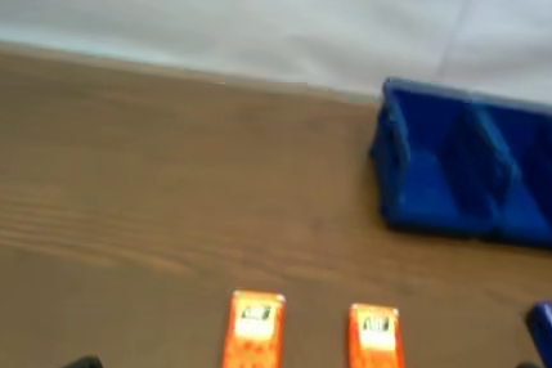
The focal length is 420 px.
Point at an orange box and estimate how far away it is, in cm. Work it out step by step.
Position in the image: (257, 308)
Opposite edges: (227, 335), (279, 340)
Apparent span = sqrt((279 - 227)**2 + (340 - 335)**2) = 52 px
Real span ~ 3.6 cm
Distance from the camera = focal length * real span / apparent span = 420 * 3.6 / 52 = 29.1 cm
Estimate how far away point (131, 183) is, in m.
0.396
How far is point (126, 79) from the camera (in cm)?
53.0
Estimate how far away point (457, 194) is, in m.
0.437
